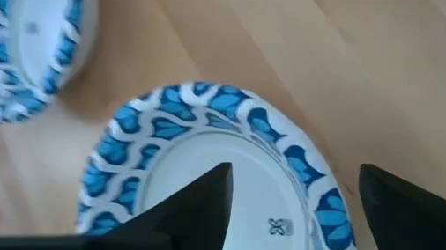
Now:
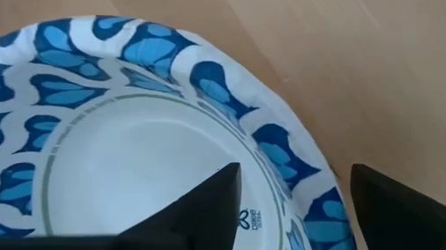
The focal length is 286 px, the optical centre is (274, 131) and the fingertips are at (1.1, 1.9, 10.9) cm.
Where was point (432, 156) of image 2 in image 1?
[422, 174]
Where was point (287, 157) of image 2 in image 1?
[304, 166]
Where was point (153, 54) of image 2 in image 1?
[226, 103]
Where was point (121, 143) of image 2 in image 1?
[196, 163]
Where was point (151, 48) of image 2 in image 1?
[225, 100]
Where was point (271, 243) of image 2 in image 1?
[300, 245]
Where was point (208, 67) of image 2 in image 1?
[258, 111]
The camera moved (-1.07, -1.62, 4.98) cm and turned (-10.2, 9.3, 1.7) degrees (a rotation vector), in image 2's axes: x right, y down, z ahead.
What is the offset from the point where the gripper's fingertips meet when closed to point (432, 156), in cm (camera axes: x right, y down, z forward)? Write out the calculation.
In image 1: (422, 174)
Lens distortion: small
Corrected for the turn = (422, 174) rotated by (10.2, -9.3, -1.7) degrees = (367, 118)
Disparity in x = 367 − 432 = -65 px
Pixels from centre = 367 − 274 = 93 px
Depth = (focal length × move right − pixels from centre × move ahead) / disparity = (286 × (-1.07) − 93 × 4.98) / (-65) = (-306.02 − 463.14) / (-65) = -769.16 / (-65) = 11.8 cm
Right of the camera = (x − centre x) × depth / focal length = (432 − 274) × 11.8 / 286 = 6.5 cm
Down from the camera = (y − centre y) × depth / focal length = (156 − 131) × 11.8 / 286 = 1.0 cm
From the fingertips = (right, down, depth) − fingertips = (6.5, 1.0, 11.8) − (1.1, 1.9, 10.9) = (5.4, -0.9, 0.9) cm
Is that point where the fingertips would close? no
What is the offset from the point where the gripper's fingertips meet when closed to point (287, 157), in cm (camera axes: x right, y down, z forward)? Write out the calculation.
In image 1: (304, 166)
Lens distortion: small
Corrected for the turn = (304, 166) rotated by (10.2, -9.3, -1.7) degrees = (258, 115)
Disparity in y = 115 − 157 = -42 px
Pixels from centre = 115 − 131 = -16 px
Depth = (focal length × move down − pixels from centre × move ahead) / disparity = (286 × (-1.62) − (-16) × 4.98) / (-42) = (-463.32 − (-79.68)) / (-42) = -383.64 / (-42) = 9.1 cm
Right of the camera = (x − centre x) × depth / focal length = (287 − 274) × 9.1 / 286 = 0.4 cm
Down from the camera = (y − centre y) × depth / focal length = (157 − 131) × 9.1 / 286 = 0.8 cm
From the fingertips = (right, down, depth) − fingertips = (0.4, 0.8, 9.1) − (1.1, 1.9, 10.9) = (-0.7, -1.1, -1.8) cm
Is that point where the fingertips would close? maybe
